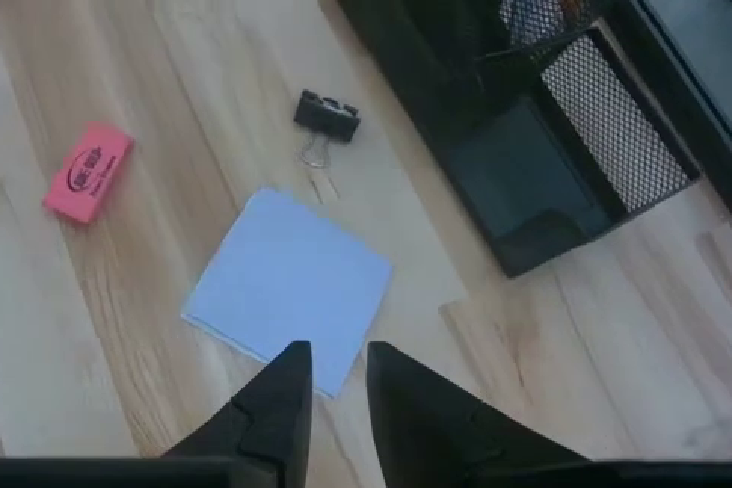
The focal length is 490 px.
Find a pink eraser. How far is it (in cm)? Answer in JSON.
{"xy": [86, 176], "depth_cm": 21.5}
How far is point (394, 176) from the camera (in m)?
0.267
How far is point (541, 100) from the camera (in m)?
0.309
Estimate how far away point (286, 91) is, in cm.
26.5
